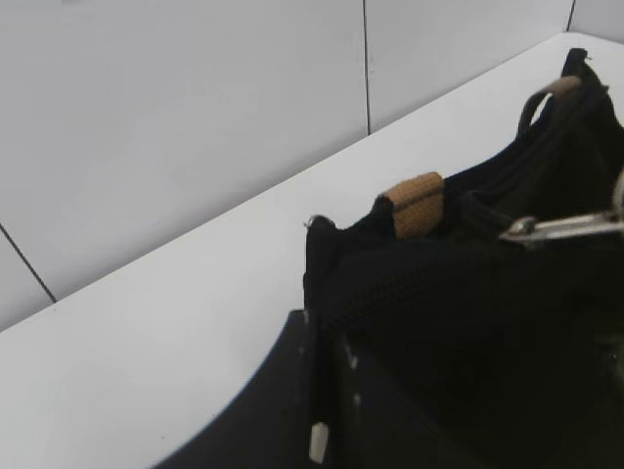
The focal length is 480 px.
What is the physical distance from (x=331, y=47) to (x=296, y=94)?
59 mm

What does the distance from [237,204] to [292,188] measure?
0.067 m

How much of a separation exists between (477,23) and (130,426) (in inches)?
23.21

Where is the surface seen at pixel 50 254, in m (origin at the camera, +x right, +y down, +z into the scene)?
(-0.235, 0.017, 0.438)

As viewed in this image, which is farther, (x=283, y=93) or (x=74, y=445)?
(x=283, y=93)

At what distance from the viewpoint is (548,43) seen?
668 mm

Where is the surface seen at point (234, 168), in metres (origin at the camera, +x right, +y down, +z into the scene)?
(-0.082, -0.069, 0.505)

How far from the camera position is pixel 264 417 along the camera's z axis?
0.074m

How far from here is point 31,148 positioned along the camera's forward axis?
0.379 metres

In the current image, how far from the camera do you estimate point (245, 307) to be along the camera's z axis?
410 mm

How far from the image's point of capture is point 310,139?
0.547 metres

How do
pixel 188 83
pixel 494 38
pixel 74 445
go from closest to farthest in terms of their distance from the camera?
pixel 74 445 → pixel 188 83 → pixel 494 38

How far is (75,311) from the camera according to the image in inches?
17.08

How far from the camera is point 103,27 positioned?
360 mm

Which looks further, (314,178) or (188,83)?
(314,178)

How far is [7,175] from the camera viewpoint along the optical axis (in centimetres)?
38.0

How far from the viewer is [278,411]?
0.076 m

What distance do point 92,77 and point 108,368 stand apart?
229 mm

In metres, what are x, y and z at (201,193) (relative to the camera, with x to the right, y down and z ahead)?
(-0.114, -0.043, 0.499)

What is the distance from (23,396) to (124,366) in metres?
0.078

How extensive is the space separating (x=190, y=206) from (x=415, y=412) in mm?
448

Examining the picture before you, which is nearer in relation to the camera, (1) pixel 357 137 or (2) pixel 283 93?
(2) pixel 283 93

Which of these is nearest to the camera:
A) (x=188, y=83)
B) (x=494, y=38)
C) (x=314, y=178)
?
(x=188, y=83)
